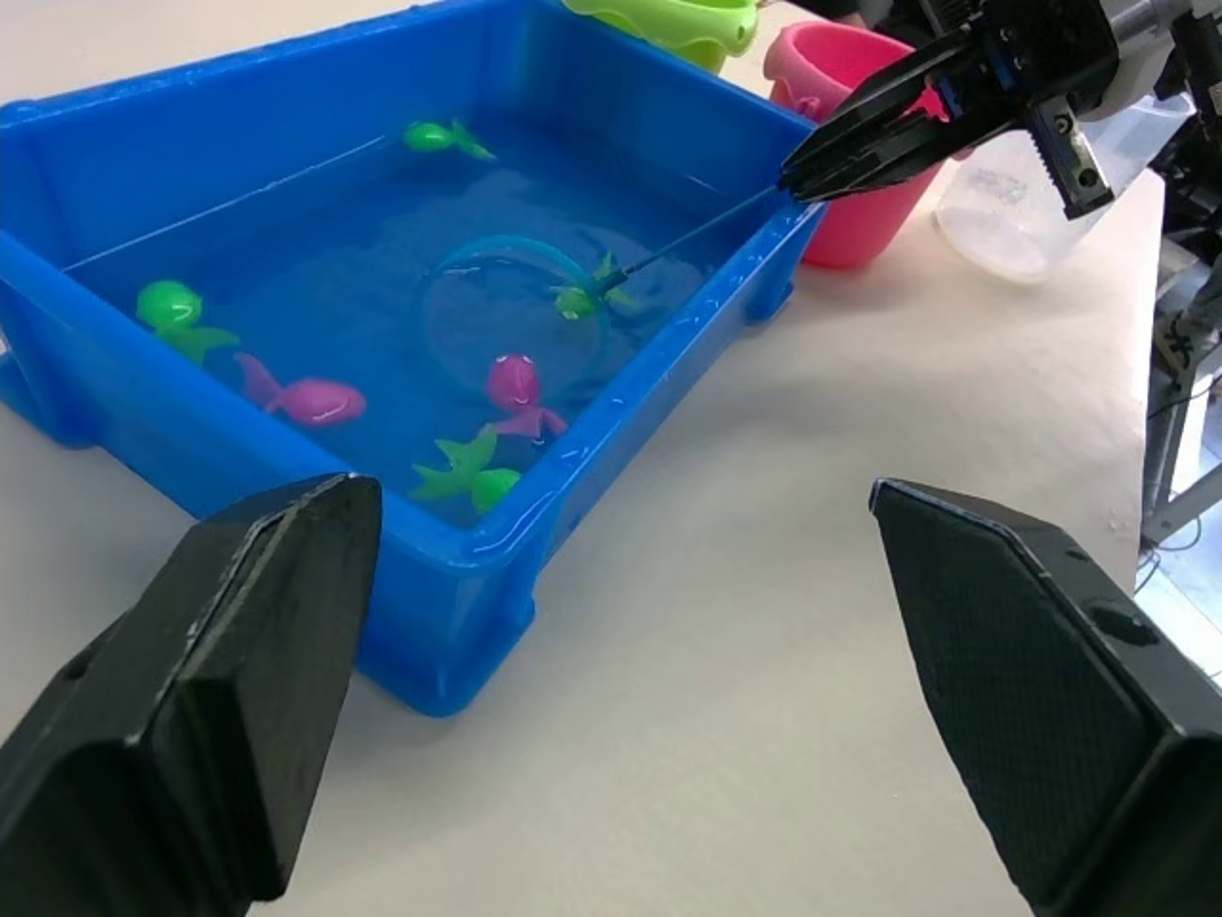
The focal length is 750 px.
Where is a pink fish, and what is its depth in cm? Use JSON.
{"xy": [316, 402], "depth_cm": 22.9}
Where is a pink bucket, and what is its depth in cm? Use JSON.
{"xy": [816, 48], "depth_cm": 38.4}
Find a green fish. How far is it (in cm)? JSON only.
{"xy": [426, 138], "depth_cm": 34.3}
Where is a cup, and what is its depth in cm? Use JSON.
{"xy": [1003, 220], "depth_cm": 42.5}
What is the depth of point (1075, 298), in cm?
44.8
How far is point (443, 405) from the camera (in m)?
0.248
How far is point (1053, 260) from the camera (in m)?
0.442
